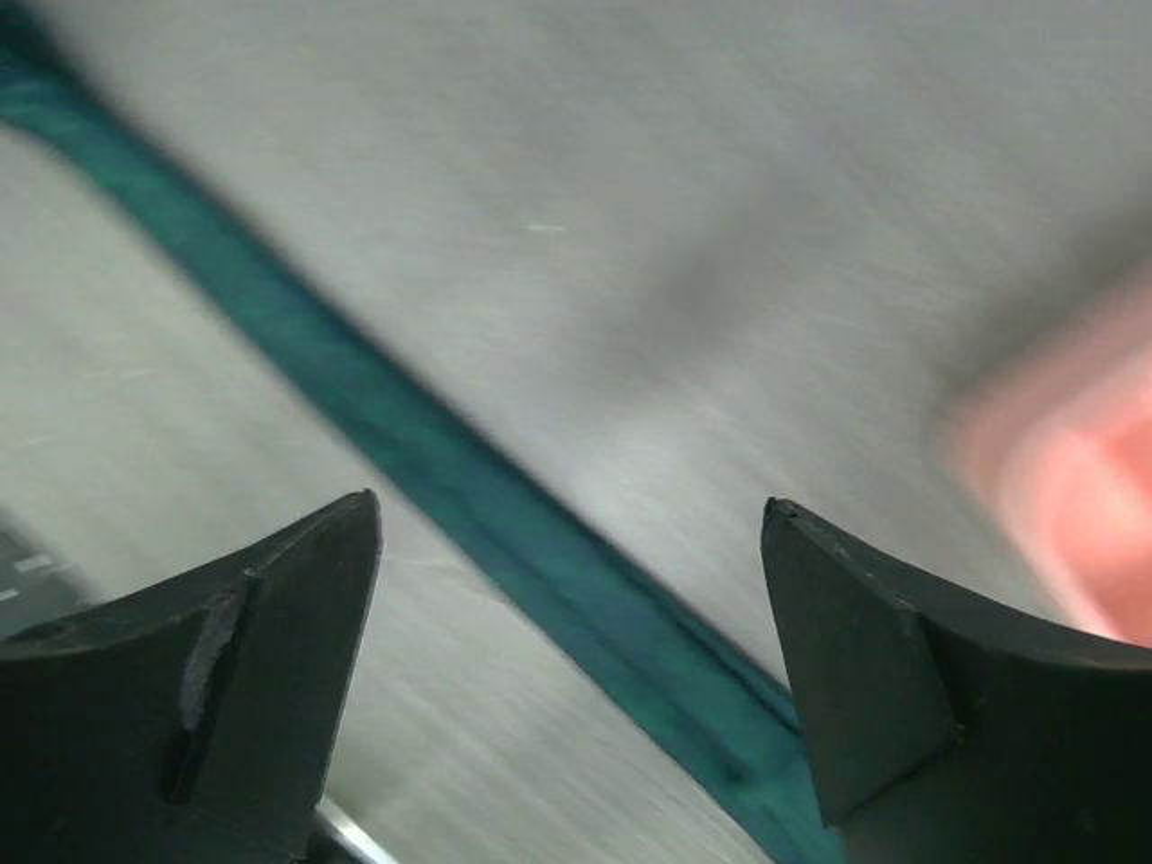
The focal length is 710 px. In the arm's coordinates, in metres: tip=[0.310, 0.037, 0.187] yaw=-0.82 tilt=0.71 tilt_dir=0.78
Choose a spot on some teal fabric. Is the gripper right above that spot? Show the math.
Teal fabric: at (722, 719)
Spot straight below the gripper: (580, 410)
Error right in the image ≈ 0.070 m
Error up in the image ≈ -0.150 m
Image right, in the arm's axes = (cos(yaw), sin(yaw)) = (cos(-0.82), sin(-0.82)) = (0.682, -0.731)
Image up, in the arm's axes = (-sin(yaw), cos(yaw)) = (0.731, 0.682)
Move = error right * image right + error up * image up = 0.070 * (0.682, -0.731) + (-0.150) * (0.731, 0.682) = (-0.062, -0.153) m
Target = tip + move = (0.310, 0.037) + (-0.062, -0.153) = (0.248, -0.116) m
Length of the move = sqrt((-0.062)^2 + (-0.153)^2) = 0.165 m
Lined up (within 0.02 m)? 0.165 >= 0.02, so no
